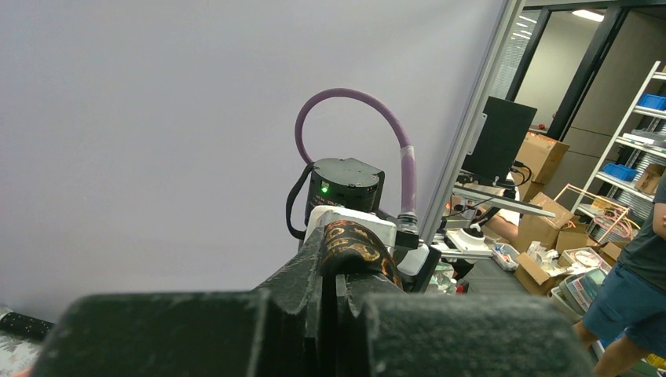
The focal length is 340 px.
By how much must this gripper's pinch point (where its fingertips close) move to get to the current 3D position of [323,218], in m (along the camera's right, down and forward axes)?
(-0.004, -0.003, 0.046)

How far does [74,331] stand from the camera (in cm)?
3.2

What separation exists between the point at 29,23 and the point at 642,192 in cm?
434.8

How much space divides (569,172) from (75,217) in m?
4.862

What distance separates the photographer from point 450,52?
0.701 m

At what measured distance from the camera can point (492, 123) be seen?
0.883 metres

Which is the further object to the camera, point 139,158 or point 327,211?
point 139,158

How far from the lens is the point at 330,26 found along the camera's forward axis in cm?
63.3

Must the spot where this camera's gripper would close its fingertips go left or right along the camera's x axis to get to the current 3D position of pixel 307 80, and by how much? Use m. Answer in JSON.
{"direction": "left", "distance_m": 0.052}

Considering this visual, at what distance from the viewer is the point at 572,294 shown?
2.400 meters

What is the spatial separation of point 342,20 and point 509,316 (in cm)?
68.8

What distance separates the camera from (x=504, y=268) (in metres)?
3.046

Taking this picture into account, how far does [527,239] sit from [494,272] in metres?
0.450

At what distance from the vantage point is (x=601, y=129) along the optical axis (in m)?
3.926

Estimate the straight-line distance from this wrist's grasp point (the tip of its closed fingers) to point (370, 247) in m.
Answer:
0.038

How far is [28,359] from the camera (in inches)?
27.54

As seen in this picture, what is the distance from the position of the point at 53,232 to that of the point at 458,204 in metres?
1.064

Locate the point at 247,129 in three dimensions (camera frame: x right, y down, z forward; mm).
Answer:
(-177, -128, 687)

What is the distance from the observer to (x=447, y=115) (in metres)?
0.763

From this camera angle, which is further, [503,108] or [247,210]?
[503,108]

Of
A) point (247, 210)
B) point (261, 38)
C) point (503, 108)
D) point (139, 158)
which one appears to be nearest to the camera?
point (261, 38)

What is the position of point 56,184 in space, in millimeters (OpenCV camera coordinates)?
(-551, -16, 663)

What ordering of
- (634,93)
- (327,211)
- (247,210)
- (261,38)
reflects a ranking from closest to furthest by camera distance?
(327,211) < (261,38) < (247,210) < (634,93)

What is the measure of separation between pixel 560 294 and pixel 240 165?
270.1cm

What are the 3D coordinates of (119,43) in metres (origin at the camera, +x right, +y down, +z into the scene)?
(-0.372, -0.257, 0.579)

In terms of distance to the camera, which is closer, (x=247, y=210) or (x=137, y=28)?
(x=137, y=28)

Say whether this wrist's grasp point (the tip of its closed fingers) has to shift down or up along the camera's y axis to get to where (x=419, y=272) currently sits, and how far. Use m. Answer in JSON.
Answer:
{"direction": "down", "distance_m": 0.111}
